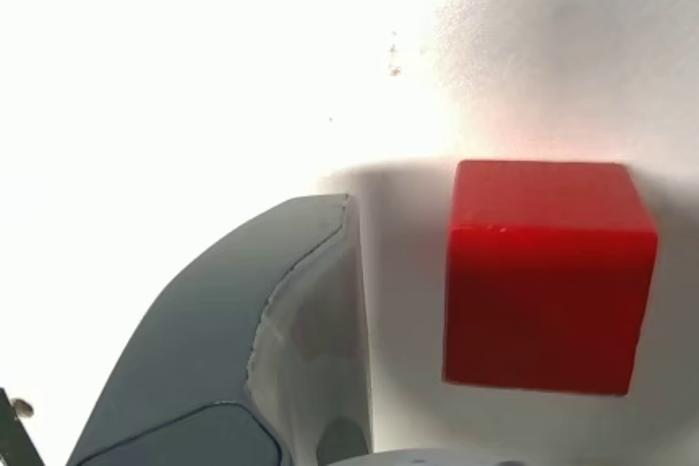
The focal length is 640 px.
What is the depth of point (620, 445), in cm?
19.0
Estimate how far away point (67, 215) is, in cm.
19.1
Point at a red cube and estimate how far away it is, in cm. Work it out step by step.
Position in the image: (552, 241)
Edges: (448, 271), (649, 281)
Span in pixels = sqrt((649 - 448)^2 + (281 - 271)^2) = 201 px
Real span ≈ 3.7 cm
Depth = focal length * real span / span in pixels = 640 * 3.7 / 201 = 11.8 cm
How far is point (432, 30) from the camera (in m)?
0.147
